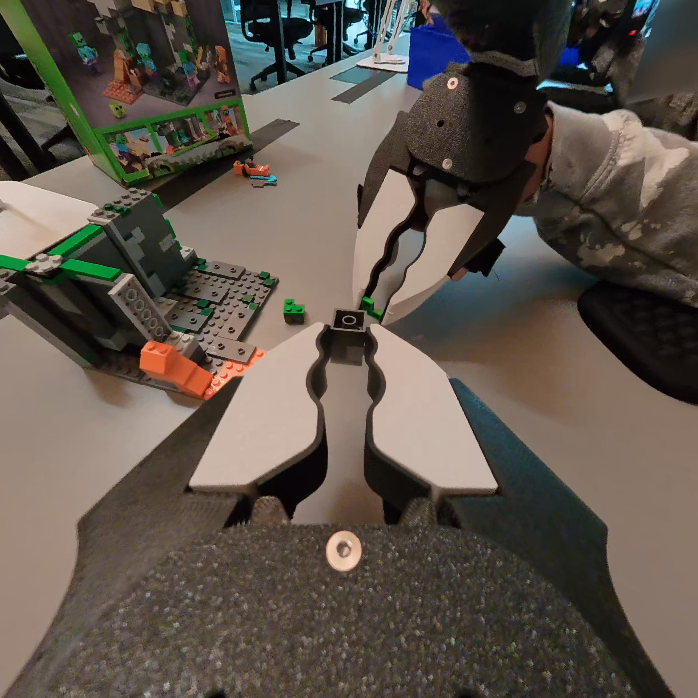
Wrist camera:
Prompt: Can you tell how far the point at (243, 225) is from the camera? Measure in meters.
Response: 0.323

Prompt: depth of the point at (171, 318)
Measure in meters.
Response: 0.230

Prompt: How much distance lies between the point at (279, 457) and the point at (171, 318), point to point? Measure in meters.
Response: 0.210

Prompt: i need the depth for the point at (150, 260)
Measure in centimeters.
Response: 22.6

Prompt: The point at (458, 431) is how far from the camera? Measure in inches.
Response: 3.0

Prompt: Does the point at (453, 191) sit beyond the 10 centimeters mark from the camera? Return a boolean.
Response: True

